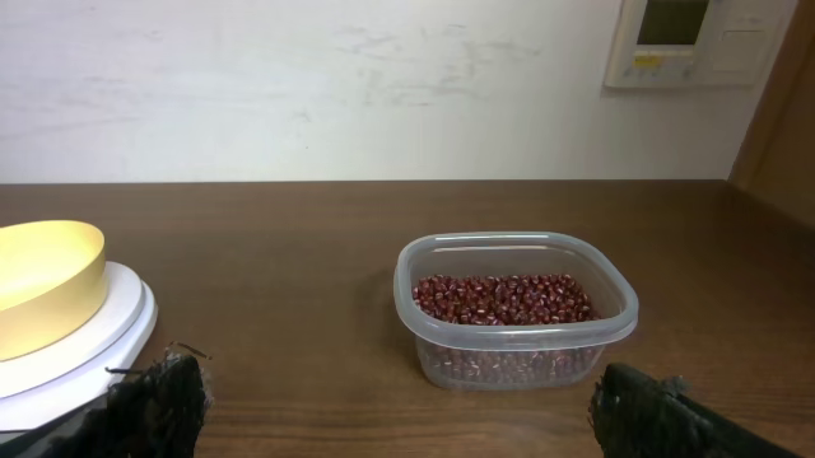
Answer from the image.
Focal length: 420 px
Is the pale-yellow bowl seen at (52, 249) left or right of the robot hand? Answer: left
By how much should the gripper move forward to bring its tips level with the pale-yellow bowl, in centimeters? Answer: 21.7
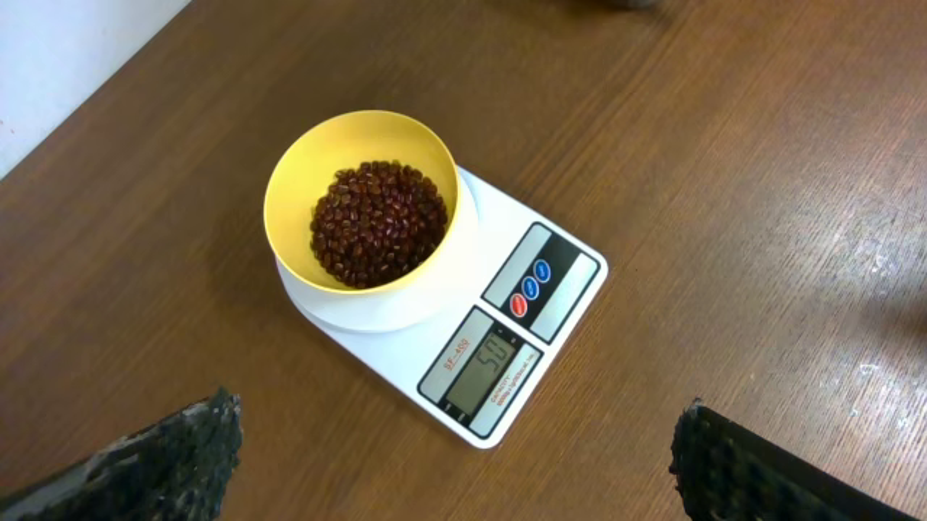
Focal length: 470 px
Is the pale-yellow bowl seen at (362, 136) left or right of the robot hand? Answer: left
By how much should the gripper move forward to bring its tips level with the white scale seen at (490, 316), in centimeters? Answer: 19.6
